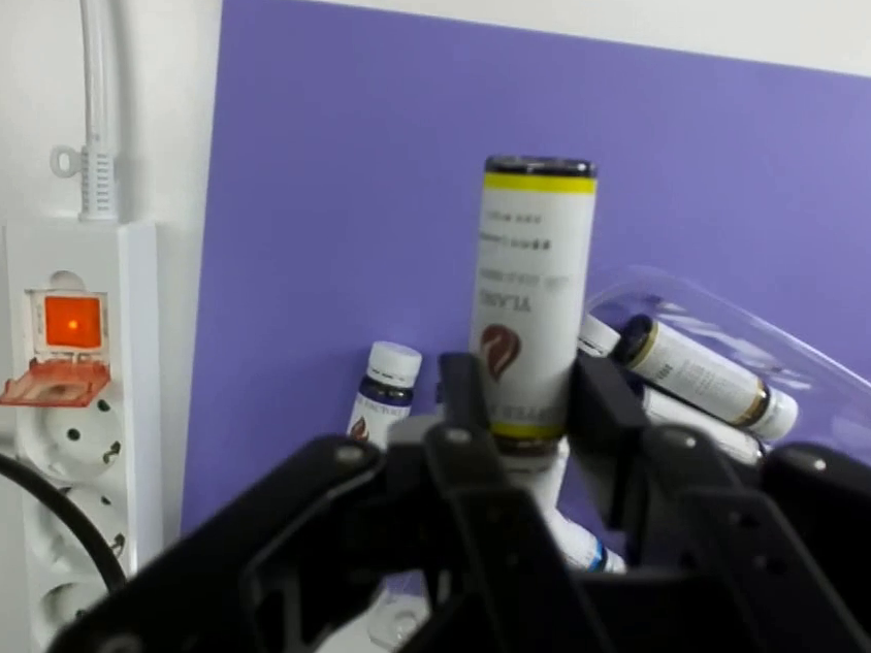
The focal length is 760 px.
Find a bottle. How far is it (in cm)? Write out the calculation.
Pixel: (537, 274)
Opposite edges: (509, 452), (542, 158)
Span in the image = sqrt((542 - 509)**2 + (452 - 158)**2) = 296 px
Real span ~ 6.3 cm
Distance from the camera = focal length * real span / span in the image = 760 * 6.3 / 296 = 16.2 cm
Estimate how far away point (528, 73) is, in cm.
31.6
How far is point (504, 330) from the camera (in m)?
0.159
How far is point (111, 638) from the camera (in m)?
0.083
